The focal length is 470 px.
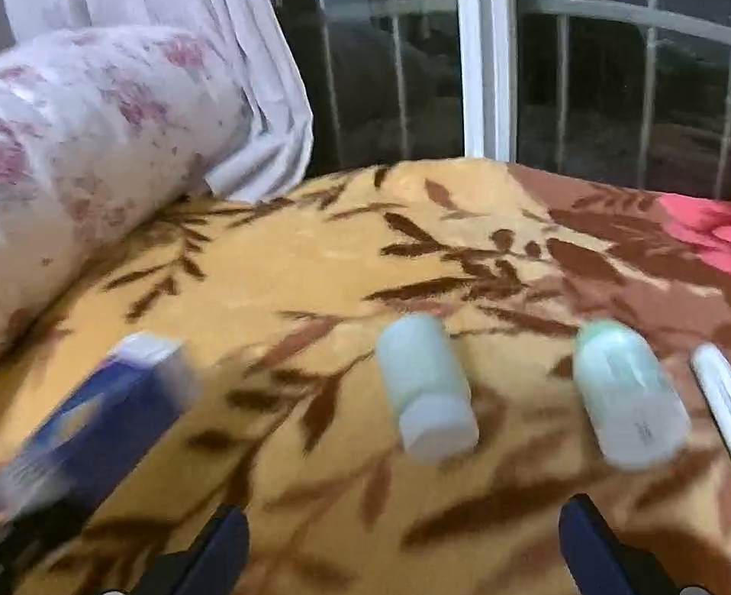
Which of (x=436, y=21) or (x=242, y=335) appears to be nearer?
(x=242, y=335)

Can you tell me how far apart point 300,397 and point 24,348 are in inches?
12.08

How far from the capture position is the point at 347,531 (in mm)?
194

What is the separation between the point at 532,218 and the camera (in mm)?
411

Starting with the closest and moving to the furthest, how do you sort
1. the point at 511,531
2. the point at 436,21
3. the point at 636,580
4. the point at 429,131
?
the point at 636,580 < the point at 511,531 < the point at 436,21 < the point at 429,131

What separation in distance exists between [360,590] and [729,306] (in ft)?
1.09

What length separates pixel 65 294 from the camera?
0.41 meters

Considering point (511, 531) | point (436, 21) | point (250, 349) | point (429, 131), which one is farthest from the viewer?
point (429, 131)

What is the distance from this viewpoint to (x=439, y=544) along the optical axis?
0.18m

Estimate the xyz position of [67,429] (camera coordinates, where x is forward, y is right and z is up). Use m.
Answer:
(0.169, -0.131, -0.050)

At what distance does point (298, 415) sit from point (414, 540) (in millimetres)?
97

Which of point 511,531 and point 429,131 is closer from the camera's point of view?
point 511,531

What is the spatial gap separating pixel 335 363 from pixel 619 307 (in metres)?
0.20

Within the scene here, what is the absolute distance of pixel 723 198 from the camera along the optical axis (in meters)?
0.48

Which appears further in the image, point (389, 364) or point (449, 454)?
point (389, 364)

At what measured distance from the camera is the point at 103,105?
389 millimetres

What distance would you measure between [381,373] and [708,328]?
238 millimetres

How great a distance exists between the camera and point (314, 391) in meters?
0.27

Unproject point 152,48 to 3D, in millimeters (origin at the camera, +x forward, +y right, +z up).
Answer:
(466, -256, 309)

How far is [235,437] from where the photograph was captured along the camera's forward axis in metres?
0.24

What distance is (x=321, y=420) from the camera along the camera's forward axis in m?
0.25

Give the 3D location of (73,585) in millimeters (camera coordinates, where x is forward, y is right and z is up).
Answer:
(169, -152, -133)

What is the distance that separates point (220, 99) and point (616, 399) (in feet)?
1.77
